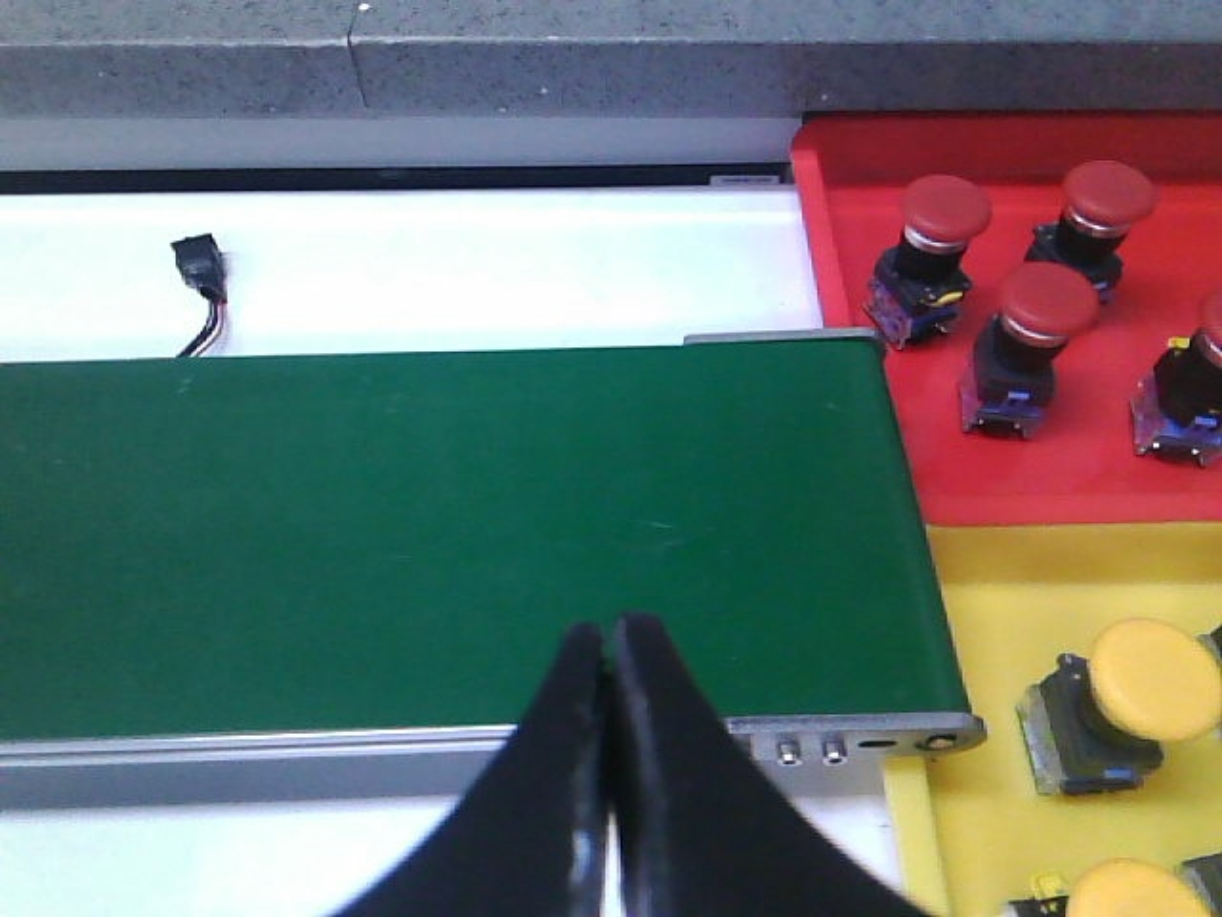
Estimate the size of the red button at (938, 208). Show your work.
Real span ≈ 3.6 cm
Endpoints: (902, 208), (990, 208)
Apparent span = 990 - 902 = 88 px
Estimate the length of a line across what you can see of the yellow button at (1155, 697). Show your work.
Real span ≈ 3.6 cm
Endpoints: (1155, 621), (1155, 740)
Apparent span = 740 - 621 = 119 px
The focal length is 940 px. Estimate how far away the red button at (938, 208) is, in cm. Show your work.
Distance = focal length · real span / apparent span = 940 · 3.6 / 88 = 38.5 cm
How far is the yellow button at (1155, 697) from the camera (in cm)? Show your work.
Distance = focal length · real span / apparent span = 940 · 3.6 / 119 = 28.4 cm
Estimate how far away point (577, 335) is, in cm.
46.6
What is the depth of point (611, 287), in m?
0.48
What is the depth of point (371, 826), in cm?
33.8
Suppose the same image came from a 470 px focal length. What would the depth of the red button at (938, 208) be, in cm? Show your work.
Distance = focal length · real span / apparent span = 470 · 3.6 / 88 = 19.2 cm
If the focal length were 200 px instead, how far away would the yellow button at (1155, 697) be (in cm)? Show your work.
Distance = focal length · real span / apparent span = 200 · 3.6 / 119 = 6.1 cm
